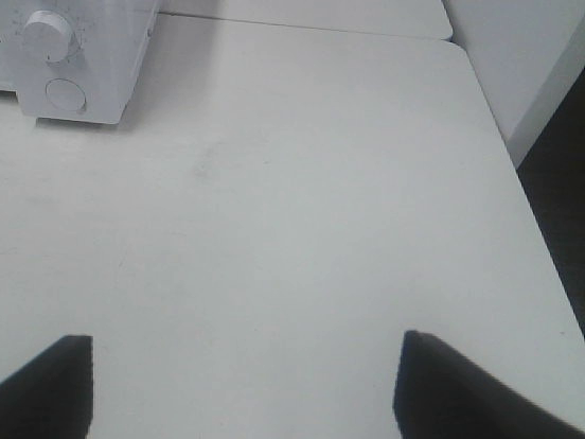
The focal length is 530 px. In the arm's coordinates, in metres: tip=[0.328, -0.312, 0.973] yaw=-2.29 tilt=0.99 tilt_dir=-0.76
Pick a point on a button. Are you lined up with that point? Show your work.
Button: pixel (67, 95)
Spot straight below the gripper: below the image
Offset right in the image ≈ -0.143 m
Offset up in the image ≈ 0.345 m
Image right, in the arm's axes = (cos(yaw), sin(yaw)) = (cos(-2.29), sin(-2.29)) = (-0.659, -0.752)
Image up, in the arm's axes = (-sin(yaw), cos(yaw)) = (0.752, -0.659)
Move = offset right · image right + offset up · image up = -0.143 · (-0.659, -0.752) + 0.345 · (0.752, -0.659) = (0.354, -0.120) m
Goal = tip + move = (0.328, -0.312) + (0.354, -0.120) = (0.682, -0.432) m
Distance to move = √(0.354² + (-0.120)²) = 0.374 m
Lined up (within 0.02 m)? 0.374 ≥ 0.02, so no
